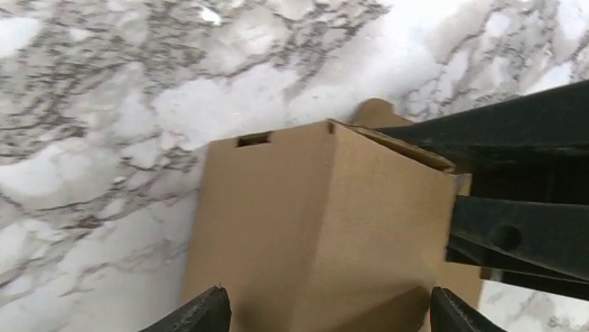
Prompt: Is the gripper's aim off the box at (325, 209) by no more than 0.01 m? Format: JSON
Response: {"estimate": false}

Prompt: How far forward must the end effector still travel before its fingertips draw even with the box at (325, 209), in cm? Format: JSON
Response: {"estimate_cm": 0.6}

